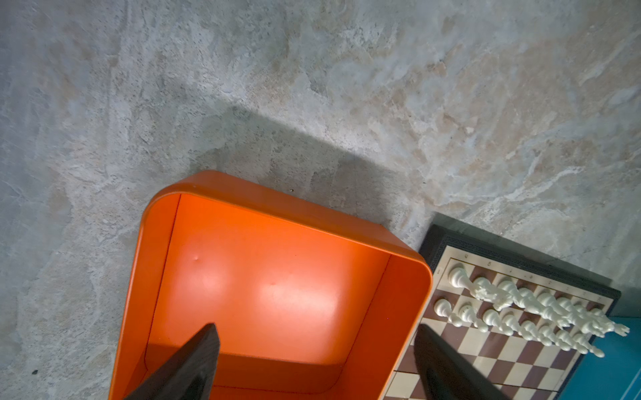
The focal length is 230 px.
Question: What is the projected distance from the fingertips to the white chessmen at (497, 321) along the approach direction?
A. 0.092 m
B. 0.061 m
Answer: A.

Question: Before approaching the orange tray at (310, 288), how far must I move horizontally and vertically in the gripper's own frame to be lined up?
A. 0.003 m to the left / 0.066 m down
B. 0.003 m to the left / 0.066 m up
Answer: A.

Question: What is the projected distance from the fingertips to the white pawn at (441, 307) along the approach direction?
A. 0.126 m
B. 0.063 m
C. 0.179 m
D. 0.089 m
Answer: D.

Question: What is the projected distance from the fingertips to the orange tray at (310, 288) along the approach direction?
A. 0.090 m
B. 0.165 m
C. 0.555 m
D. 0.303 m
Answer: A.

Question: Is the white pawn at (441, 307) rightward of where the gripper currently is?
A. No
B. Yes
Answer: B.

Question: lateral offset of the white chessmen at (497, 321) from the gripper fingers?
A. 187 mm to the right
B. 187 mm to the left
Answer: A.

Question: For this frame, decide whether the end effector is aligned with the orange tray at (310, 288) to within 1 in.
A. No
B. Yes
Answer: A.

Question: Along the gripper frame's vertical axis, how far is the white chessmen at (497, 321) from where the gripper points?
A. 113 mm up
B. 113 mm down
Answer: B.

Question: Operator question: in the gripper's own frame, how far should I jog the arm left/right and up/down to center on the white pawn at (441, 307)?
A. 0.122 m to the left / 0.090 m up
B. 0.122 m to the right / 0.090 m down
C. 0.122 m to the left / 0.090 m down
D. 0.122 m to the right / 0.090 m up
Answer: B.

